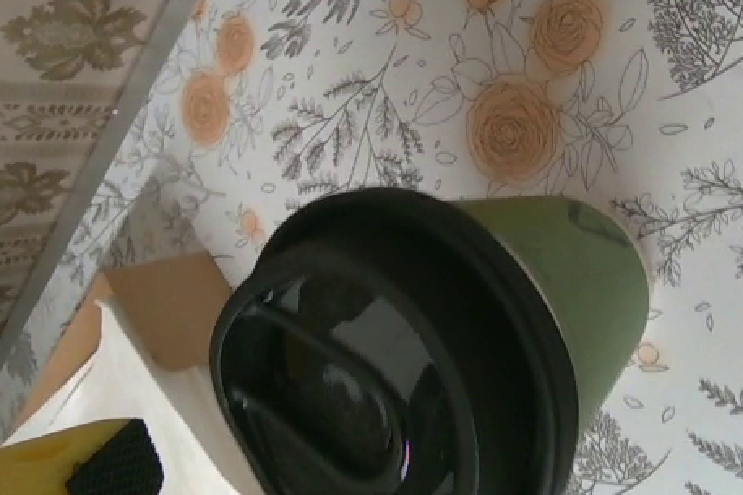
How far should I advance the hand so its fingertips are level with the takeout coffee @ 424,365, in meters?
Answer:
0.022 m.
